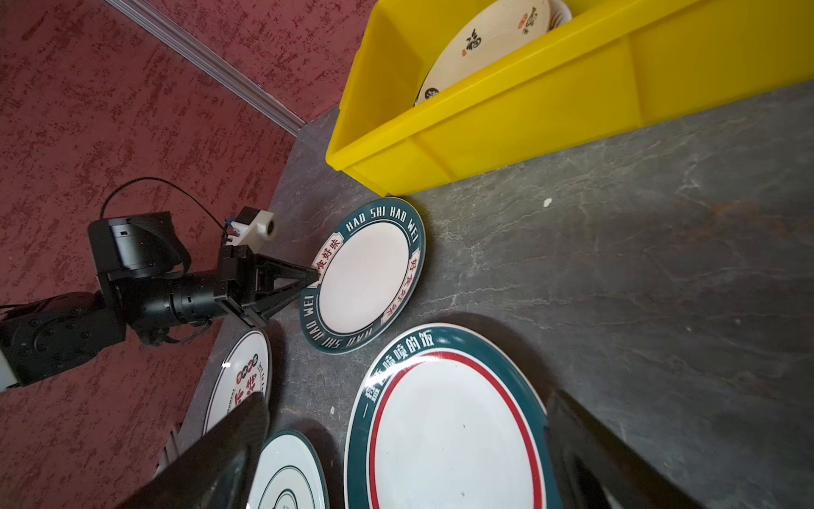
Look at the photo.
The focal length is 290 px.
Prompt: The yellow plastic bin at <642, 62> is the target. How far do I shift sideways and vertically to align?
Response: 12.8 cm right, then 10.3 cm up

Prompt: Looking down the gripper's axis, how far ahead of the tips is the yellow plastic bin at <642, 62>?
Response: 11.6 cm

